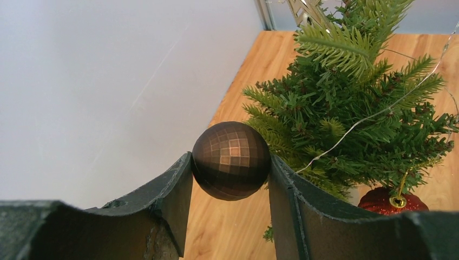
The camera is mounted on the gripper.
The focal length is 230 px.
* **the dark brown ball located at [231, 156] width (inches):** 1.7
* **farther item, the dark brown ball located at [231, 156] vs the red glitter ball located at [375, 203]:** red glitter ball
